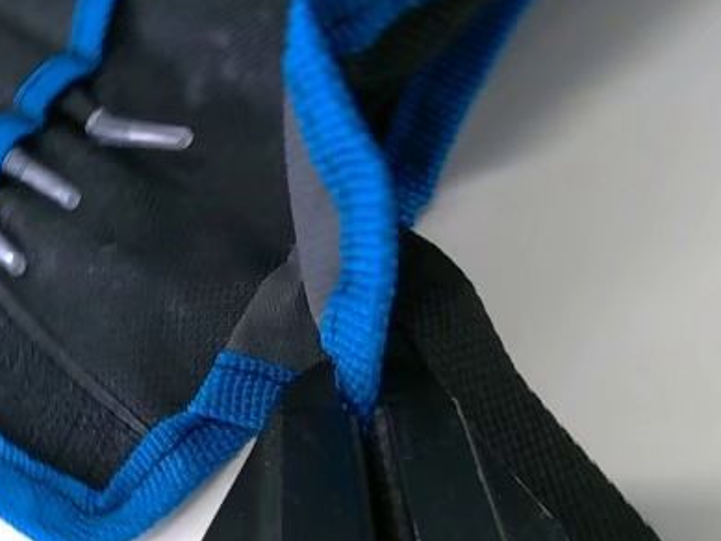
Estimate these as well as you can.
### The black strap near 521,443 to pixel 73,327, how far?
approx. 8.1 centimeters

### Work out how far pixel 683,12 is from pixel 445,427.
approx. 7.6 centimeters

